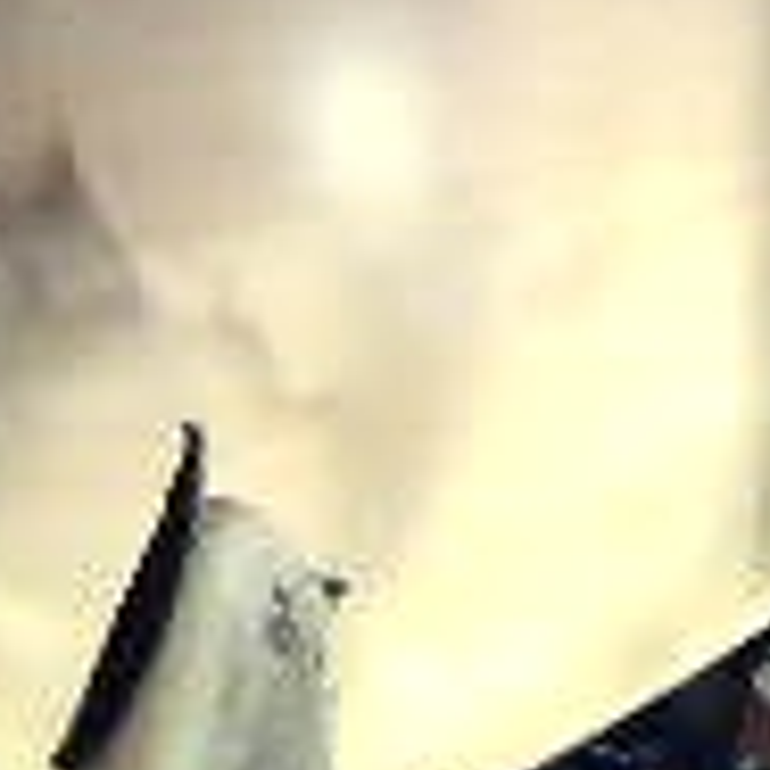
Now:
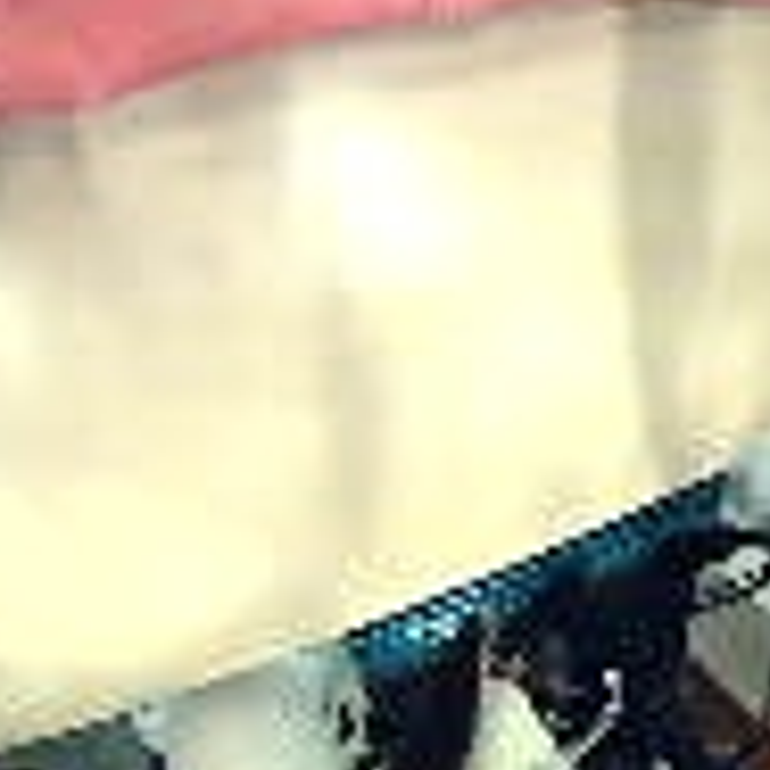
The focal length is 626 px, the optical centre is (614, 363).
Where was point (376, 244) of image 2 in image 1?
[557, 466]
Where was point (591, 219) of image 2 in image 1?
out of view
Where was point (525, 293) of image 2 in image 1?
[716, 475]
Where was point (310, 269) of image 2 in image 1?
[465, 513]
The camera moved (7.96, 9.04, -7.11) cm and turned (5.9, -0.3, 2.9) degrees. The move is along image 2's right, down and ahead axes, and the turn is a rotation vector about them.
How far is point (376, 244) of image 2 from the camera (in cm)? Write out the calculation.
Same point in image 1: (557, 466)
Lens distortion: too large to triangulate
Estimated depth ~ 23.1 cm
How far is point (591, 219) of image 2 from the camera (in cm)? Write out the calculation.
Same point in image 1: out of view, so can't triangulate
Estimated depth ~ 28.6 cm
